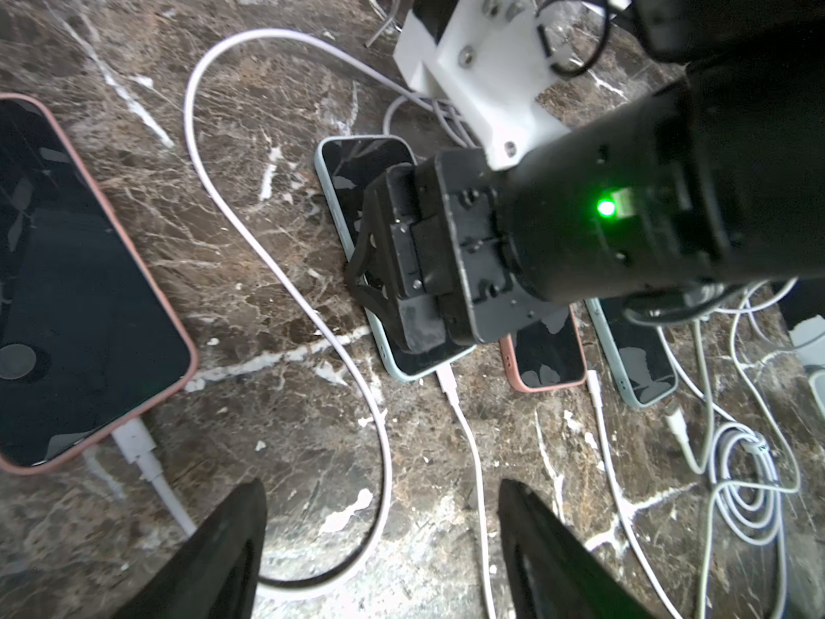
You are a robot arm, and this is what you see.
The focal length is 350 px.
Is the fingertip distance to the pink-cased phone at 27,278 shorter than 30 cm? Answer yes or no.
Yes
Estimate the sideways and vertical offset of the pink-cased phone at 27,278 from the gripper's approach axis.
14.8 cm to the left, 3.0 cm up
